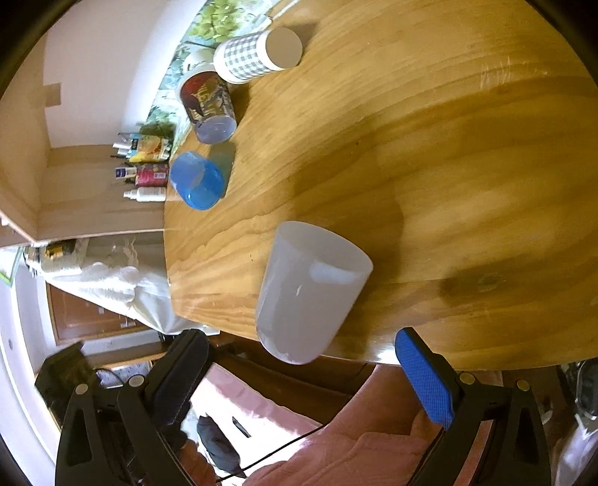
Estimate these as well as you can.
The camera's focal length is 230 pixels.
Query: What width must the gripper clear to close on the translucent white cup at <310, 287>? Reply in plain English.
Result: In reality, the translucent white cup at <310, 287> is 58 millimeters wide.
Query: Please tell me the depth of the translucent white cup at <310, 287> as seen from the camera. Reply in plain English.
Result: The translucent white cup at <310, 287> is at a depth of 127 millimeters.
